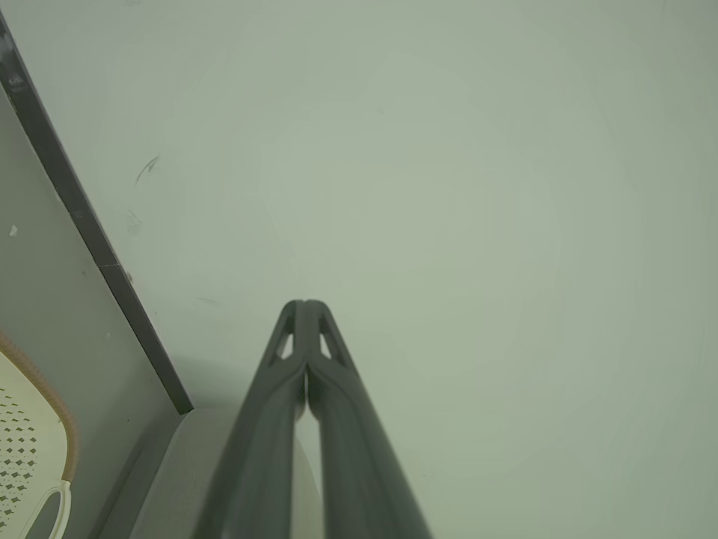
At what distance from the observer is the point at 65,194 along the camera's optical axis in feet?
1.696

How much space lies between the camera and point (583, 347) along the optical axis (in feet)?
2.174

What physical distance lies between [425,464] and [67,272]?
0.850m

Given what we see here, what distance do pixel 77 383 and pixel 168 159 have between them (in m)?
0.388

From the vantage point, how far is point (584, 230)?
54.3 cm

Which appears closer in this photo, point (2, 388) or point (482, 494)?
point (2, 388)

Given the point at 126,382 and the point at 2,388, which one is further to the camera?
the point at 126,382

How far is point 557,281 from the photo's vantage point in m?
0.591

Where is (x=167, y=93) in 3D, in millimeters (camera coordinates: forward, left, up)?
(447, 251, 234)

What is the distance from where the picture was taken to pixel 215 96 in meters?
0.451

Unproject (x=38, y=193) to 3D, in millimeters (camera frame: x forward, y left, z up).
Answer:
(481, 478, 114)

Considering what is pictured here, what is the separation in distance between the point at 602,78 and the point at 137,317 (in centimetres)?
80.1

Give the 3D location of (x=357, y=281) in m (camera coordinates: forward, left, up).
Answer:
(0.608, 0.003, -0.018)

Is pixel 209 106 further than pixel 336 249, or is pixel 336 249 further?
pixel 336 249

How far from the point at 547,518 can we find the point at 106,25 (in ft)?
4.553

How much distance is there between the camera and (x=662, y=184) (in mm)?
502

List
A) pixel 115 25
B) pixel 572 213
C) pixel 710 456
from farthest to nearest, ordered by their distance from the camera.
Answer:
pixel 710 456 > pixel 572 213 > pixel 115 25

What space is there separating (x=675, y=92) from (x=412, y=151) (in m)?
0.303

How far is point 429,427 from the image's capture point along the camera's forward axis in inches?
31.99

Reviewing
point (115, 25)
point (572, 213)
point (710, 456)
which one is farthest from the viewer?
point (710, 456)

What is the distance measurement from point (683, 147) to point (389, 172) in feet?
1.178

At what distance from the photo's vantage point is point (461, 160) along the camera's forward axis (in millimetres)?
497

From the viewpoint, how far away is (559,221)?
538 mm
